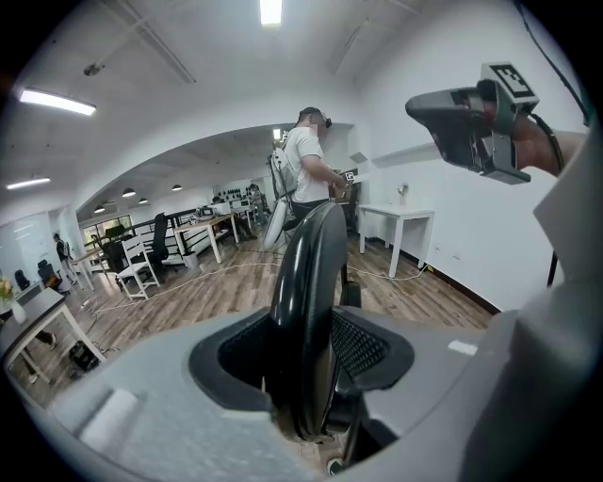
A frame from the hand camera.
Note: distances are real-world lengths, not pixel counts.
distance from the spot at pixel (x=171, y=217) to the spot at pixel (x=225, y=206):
45.3 inches.
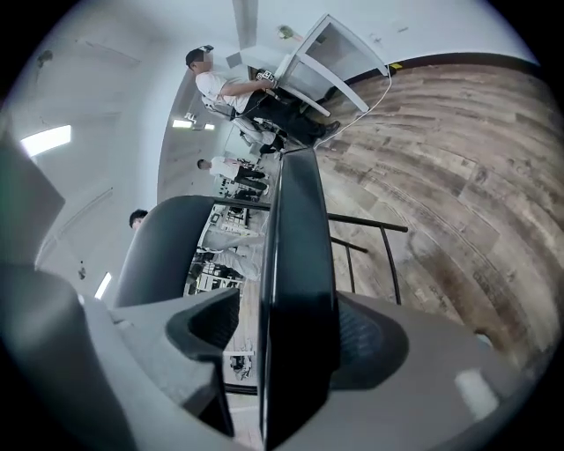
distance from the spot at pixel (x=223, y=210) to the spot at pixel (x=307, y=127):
101.4 inches.
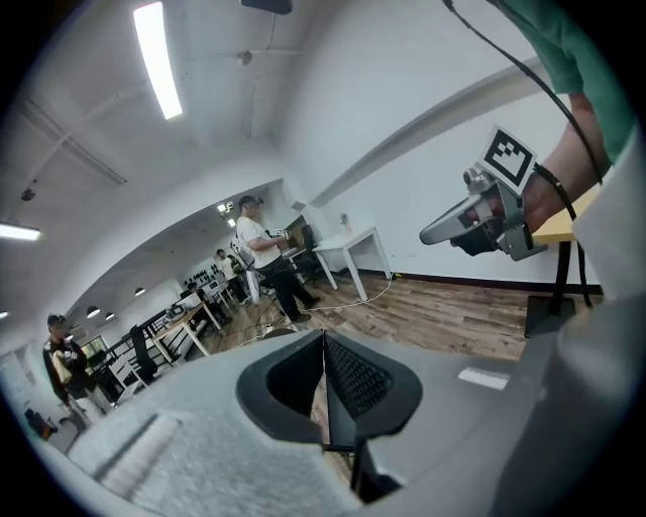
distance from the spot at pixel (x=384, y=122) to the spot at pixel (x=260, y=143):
98.0 inches.
